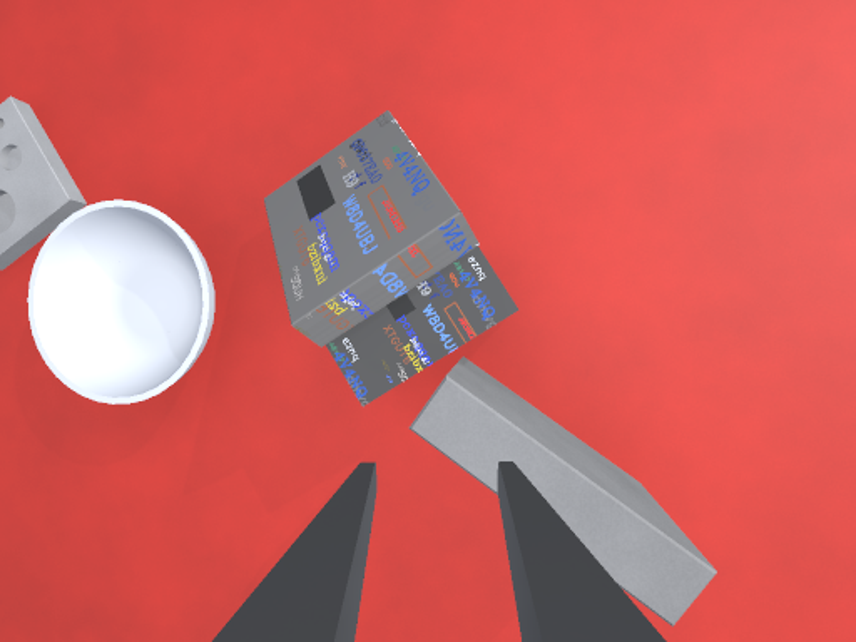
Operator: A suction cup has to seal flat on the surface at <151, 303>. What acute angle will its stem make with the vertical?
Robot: approx. 0 degrees
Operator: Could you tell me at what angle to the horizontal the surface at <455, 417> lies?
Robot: approx. 0 degrees
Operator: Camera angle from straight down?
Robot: approx. 9 degrees
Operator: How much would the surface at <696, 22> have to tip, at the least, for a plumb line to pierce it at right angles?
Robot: approx. 0 degrees
